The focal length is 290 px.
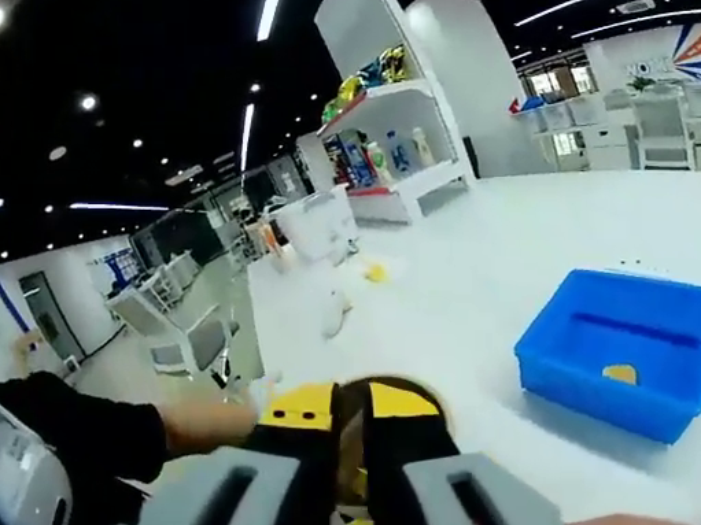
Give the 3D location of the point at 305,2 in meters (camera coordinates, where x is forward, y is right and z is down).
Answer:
(2.016, -0.480, -2.637)

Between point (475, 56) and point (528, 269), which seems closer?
point (528, 269)

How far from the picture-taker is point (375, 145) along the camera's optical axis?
3.562 feet

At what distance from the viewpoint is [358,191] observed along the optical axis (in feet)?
4.20

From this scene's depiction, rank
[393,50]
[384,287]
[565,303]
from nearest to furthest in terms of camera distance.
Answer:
[565,303], [384,287], [393,50]

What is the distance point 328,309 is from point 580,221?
0.65 m

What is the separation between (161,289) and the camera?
17.228ft

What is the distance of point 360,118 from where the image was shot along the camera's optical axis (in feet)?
4.23

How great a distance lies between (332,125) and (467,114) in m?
1.78

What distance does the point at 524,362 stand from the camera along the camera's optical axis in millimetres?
250

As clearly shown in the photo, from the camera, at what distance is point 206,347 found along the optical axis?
1.37 m

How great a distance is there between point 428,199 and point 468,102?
5.701ft

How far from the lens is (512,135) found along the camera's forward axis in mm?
2273

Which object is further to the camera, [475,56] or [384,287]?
[475,56]

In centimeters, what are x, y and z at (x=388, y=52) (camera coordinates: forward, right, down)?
(98.1, 16.1, -88.6)

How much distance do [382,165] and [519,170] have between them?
2.04m

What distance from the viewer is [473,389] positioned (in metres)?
0.32
